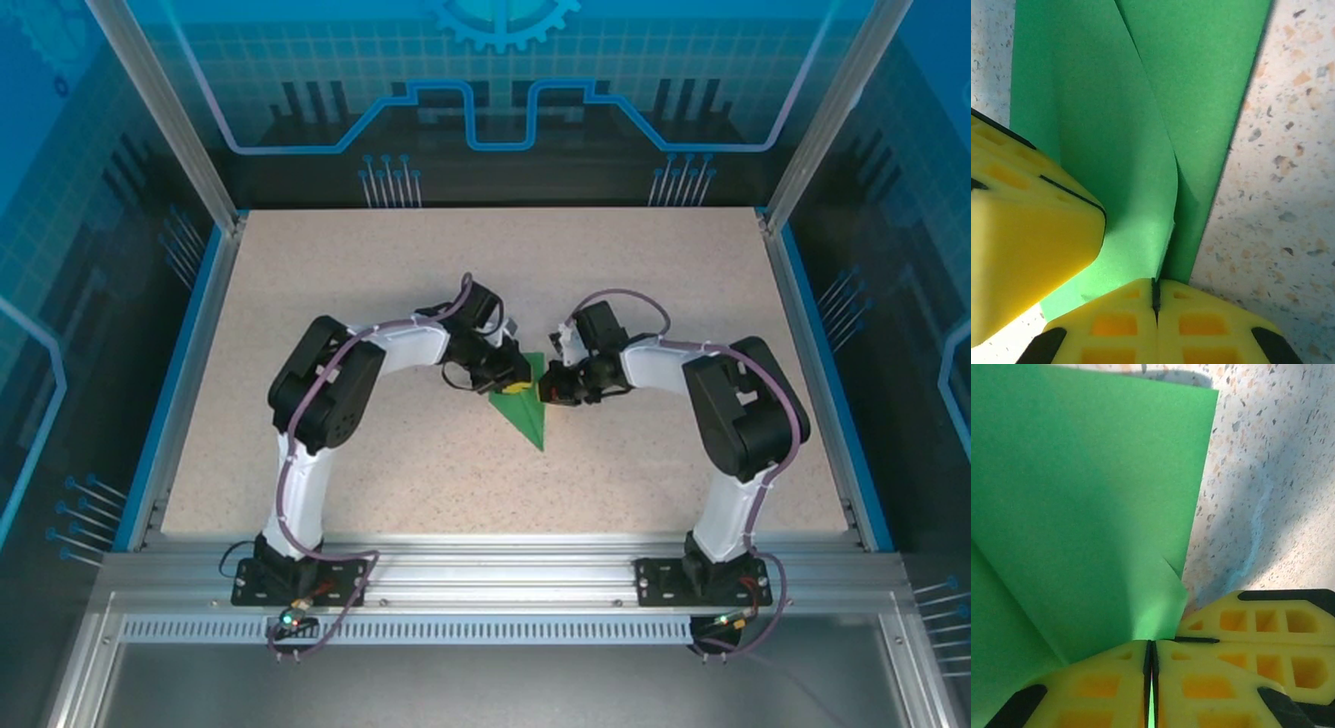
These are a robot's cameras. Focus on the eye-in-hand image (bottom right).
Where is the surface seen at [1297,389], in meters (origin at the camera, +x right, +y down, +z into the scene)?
(0.058, -0.063, 0.118)

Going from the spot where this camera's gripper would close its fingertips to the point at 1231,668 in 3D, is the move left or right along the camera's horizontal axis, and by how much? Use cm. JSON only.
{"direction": "right", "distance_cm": 1.9}

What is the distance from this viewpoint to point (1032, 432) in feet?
0.16

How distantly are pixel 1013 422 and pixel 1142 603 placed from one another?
2.41 inches

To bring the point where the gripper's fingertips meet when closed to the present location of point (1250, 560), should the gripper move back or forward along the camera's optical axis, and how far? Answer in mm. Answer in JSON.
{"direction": "forward", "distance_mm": 63}

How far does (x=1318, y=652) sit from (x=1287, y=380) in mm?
97

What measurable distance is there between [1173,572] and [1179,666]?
0.110ft

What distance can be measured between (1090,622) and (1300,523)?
166mm

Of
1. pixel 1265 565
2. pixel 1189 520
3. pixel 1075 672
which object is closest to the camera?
pixel 1075 672

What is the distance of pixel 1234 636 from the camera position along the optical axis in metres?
0.11

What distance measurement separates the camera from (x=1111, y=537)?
72 millimetres

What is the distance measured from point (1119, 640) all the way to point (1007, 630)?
0.04 metres

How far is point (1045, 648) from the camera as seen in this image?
0.07m

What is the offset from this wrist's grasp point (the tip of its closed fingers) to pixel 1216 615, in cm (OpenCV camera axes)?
(2.6, -0.7, 2.4)

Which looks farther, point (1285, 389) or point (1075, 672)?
point (1285, 389)

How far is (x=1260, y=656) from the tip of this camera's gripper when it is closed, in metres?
0.04

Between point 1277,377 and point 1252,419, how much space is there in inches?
0.71

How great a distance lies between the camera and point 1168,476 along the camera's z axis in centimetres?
8.1

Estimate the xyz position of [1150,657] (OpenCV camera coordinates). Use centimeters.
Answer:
(-0.1, 3.1, 8.3)

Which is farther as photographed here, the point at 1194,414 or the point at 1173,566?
the point at 1173,566

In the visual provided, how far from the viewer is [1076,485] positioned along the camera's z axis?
6.0cm

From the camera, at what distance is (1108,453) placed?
6.5 centimetres

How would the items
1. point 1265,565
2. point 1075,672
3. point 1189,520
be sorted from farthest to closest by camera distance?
1. point 1265,565
2. point 1189,520
3. point 1075,672

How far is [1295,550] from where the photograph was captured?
0.21 m

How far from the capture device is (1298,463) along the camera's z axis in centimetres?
15.0

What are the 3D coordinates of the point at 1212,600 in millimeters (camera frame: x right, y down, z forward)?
(28, 26, 142)

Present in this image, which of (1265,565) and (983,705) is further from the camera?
(1265,565)
